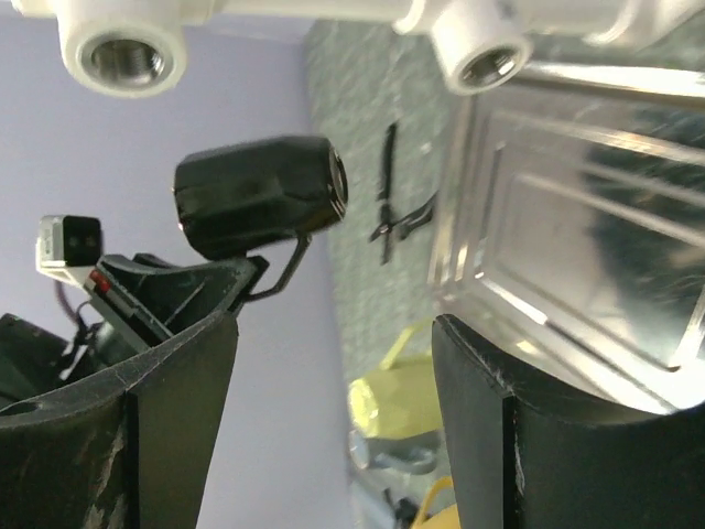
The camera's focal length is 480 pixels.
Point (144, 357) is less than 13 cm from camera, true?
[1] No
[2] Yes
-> [2] Yes
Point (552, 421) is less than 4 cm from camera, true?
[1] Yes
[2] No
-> [2] No
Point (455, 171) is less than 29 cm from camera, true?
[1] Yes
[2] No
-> [2] No
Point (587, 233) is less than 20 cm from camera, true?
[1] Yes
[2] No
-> [2] No
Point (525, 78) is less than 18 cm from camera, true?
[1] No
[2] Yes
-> [1] No
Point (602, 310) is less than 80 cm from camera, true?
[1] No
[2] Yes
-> [2] Yes
